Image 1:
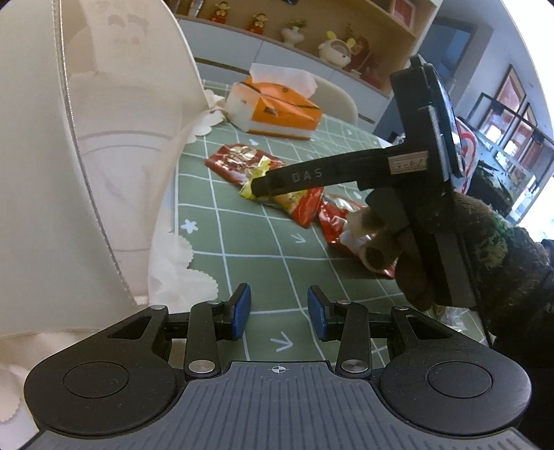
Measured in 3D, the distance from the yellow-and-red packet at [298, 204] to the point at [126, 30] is 342 millimeters.
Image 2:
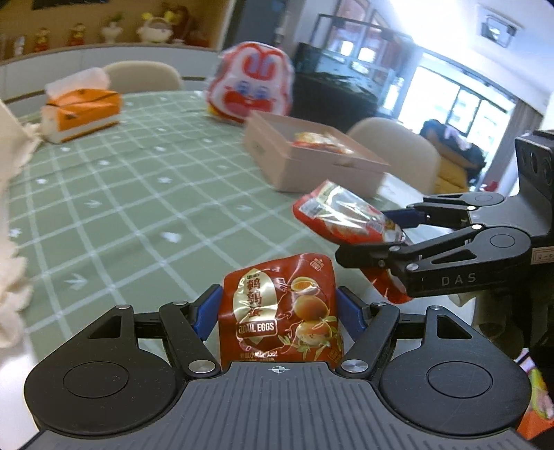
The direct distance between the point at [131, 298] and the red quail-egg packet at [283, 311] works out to 118 millimeters.
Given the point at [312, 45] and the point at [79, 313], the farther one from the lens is the point at [312, 45].
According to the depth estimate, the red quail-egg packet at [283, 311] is 128 millimeters from the camera.
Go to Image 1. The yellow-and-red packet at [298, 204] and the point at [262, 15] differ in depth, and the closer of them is the yellow-and-red packet at [298, 204].
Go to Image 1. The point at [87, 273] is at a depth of 91 millimeters.
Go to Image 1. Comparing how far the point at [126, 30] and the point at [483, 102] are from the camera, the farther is the point at [483, 102].
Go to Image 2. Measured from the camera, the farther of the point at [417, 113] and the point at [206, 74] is the point at [417, 113].
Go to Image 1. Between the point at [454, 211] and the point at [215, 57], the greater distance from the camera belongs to the point at [215, 57].
